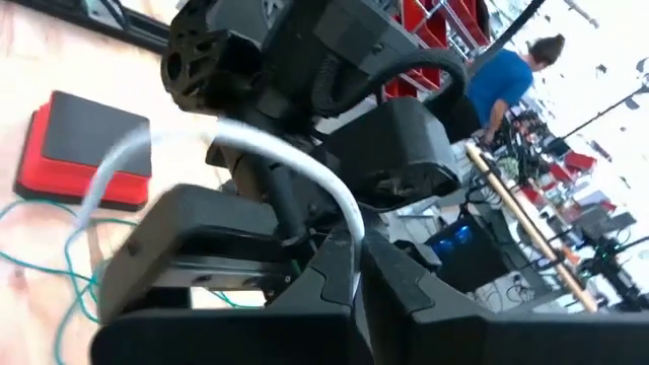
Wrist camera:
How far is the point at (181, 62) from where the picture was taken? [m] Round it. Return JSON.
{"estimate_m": 0.21}
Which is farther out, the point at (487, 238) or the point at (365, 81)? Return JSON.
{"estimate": "point at (487, 238)"}
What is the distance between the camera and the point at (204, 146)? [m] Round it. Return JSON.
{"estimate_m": 0.51}
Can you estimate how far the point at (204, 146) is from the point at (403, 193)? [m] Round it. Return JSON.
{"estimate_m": 0.42}
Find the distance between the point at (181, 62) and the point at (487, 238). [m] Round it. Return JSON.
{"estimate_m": 2.44}
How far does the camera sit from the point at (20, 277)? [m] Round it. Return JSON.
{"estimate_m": 0.27}
